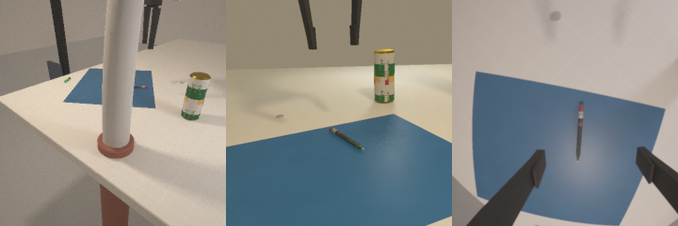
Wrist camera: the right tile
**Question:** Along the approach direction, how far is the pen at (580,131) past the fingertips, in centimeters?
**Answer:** Something like 15.8 cm.

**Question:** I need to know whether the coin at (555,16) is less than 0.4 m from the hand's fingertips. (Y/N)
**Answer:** Y

